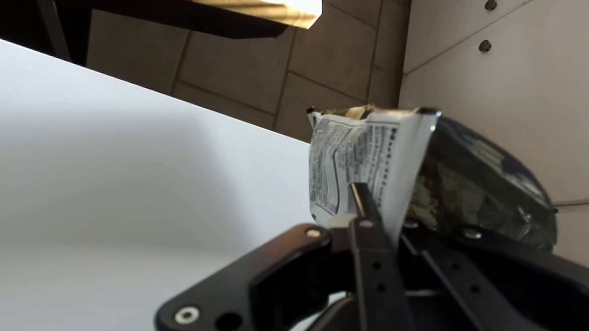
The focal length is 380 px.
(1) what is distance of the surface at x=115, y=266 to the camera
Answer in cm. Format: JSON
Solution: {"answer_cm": 25.6}
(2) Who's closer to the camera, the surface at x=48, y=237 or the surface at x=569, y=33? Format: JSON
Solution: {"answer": "surface at x=48, y=237"}
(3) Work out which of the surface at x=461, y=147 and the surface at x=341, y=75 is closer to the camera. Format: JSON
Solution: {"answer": "surface at x=461, y=147"}
